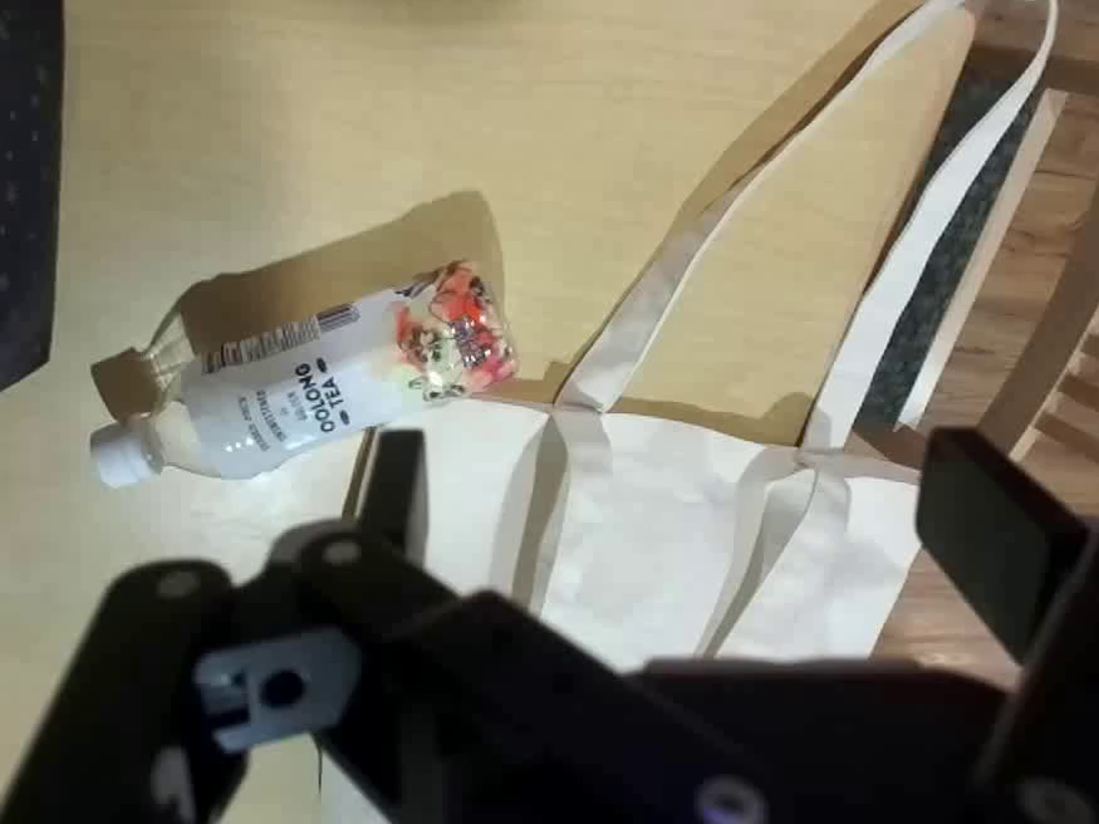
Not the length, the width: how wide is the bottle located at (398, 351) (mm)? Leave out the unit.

59

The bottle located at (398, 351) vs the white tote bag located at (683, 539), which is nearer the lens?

bottle

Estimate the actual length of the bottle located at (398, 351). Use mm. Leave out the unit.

206

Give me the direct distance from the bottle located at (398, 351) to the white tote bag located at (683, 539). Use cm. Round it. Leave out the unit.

24

